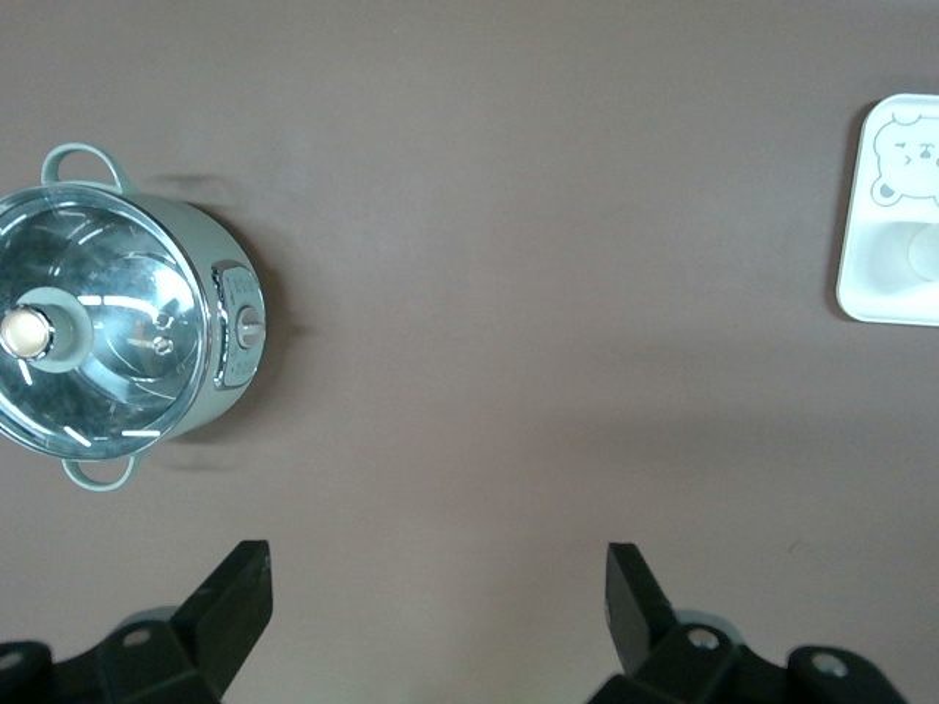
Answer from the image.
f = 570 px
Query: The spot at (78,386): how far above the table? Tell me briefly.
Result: Its height is 0.116 meters.
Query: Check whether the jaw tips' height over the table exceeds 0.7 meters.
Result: No.
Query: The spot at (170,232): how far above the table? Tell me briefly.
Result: It's 0.124 meters up.
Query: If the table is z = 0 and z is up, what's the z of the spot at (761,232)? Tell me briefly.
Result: Its height is 0.000 meters.
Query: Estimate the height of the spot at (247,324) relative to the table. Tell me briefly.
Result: Its height is 0.088 meters.
